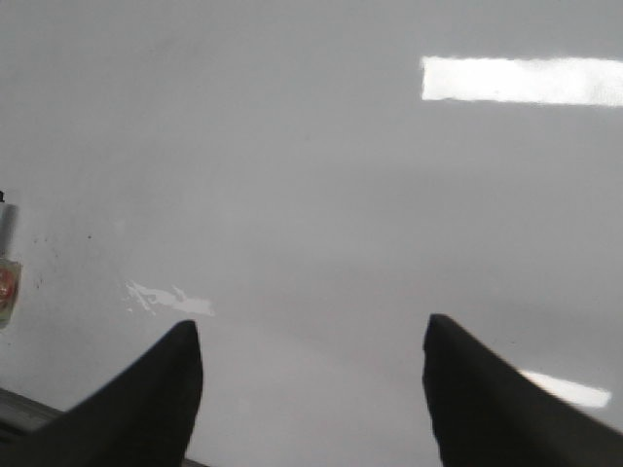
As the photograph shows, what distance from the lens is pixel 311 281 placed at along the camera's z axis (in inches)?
11.62

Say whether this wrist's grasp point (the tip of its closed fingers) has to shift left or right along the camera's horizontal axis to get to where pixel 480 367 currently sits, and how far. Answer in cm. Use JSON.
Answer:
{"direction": "right", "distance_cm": 3.0}

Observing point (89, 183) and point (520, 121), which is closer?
point (520, 121)

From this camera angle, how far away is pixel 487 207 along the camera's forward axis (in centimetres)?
27.0

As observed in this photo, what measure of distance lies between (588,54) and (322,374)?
234mm

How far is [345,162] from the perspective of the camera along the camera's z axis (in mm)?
297

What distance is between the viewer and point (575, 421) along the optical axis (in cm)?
7.2

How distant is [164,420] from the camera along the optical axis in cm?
8.8

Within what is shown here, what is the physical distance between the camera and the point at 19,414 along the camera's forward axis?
343 mm

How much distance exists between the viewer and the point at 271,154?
0.313m

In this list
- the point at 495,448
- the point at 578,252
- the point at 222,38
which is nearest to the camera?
the point at 495,448

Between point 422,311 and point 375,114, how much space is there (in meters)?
0.123

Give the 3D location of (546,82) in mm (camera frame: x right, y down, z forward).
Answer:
(129, -79, 268)

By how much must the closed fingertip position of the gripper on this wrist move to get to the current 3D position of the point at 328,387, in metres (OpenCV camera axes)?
(0.007, 0.066, 0.168)

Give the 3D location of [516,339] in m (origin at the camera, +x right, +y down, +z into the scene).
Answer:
(0.109, 0.063, 0.259)

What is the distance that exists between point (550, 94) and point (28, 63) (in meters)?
0.387

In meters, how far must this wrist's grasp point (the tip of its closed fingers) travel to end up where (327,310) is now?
0.175

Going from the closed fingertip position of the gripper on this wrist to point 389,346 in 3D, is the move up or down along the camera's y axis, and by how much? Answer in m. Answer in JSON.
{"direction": "down", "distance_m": 0.040}

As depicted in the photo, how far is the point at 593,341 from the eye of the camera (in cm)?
24.8

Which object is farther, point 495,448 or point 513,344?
point 513,344

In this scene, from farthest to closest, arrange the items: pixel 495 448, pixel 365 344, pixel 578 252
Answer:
pixel 365 344 → pixel 578 252 → pixel 495 448

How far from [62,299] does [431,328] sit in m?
0.318

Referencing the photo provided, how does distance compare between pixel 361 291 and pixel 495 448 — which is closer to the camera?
pixel 495 448

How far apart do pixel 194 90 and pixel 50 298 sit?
7.25 inches

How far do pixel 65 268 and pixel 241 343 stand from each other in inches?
5.92

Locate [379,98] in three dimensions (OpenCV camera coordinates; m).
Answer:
(0.039, -0.077, 0.295)

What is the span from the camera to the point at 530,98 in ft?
0.883
